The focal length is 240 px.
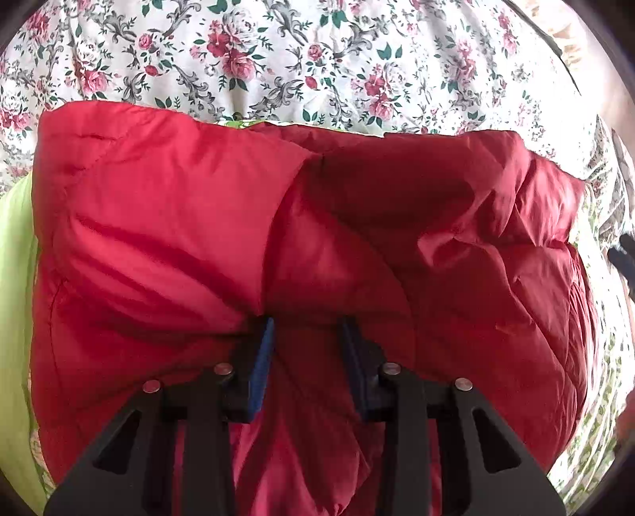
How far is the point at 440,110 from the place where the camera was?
0.207m

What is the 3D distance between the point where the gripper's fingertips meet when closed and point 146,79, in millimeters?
238

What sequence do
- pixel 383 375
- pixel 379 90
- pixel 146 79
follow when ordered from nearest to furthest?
pixel 383 375 < pixel 146 79 < pixel 379 90

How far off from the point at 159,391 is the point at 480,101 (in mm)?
362

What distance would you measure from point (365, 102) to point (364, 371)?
0.762 ft

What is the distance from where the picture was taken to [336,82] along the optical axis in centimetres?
18.1

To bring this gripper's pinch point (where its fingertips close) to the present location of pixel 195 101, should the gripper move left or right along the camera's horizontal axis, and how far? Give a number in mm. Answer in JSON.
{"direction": "left", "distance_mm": 101}

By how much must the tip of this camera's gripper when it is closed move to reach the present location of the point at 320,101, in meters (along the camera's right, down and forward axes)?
(0.014, -0.184, 0.066)

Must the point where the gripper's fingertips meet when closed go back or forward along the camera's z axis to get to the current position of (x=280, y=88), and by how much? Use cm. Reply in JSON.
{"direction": "forward", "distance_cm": 4.9}

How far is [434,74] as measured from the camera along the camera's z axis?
0.550ft

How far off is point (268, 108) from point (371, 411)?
0.238 meters

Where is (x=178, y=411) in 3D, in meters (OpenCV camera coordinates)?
(-0.042, 0.049, 0.061)

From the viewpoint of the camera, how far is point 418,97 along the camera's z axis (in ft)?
0.637

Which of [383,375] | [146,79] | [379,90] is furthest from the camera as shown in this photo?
[379,90]

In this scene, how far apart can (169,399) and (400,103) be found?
0.288 m

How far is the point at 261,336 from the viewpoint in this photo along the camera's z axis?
102mm

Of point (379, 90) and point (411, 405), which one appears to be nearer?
point (411, 405)

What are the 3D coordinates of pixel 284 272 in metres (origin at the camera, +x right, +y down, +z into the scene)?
(-0.011, 0.006, 0.117)

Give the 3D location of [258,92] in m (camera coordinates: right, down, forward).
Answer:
(-0.043, -0.150, 0.180)

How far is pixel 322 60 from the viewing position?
159 mm

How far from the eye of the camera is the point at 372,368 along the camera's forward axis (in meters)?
0.081

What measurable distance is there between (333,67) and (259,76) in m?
0.065

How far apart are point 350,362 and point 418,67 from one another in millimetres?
253

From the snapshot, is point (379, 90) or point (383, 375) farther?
point (379, 90)

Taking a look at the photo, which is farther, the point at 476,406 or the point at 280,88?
the point at 280,88

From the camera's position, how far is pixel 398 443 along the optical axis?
4.7cm

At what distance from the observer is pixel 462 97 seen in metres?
0.187
